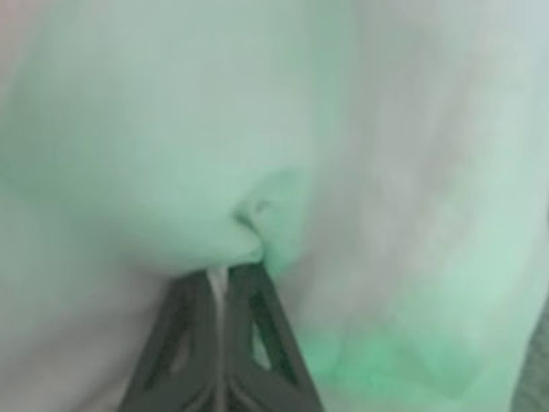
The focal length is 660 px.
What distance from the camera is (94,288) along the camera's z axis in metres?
0.086

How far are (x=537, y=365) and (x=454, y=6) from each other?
0.056 m

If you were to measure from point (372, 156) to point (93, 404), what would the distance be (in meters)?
0.050

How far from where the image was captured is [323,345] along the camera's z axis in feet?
0.298

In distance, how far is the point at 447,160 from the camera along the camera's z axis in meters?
0.092

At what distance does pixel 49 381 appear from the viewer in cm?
8.4

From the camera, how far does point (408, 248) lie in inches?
3.60

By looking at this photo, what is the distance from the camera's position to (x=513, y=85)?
0.093 m

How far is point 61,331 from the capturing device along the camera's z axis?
0.085 m

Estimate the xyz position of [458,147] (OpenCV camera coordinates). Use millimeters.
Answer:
(24, -8, 92)

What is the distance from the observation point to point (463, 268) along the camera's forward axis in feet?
0.305

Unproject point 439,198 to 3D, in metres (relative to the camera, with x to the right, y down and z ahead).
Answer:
(0.022, -0.001, 0.092)

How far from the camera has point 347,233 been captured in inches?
3.65

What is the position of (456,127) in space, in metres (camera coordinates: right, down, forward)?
(0.024, -0.011, 0.092)

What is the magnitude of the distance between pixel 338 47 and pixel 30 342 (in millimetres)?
57

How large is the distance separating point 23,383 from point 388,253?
0.165 ft
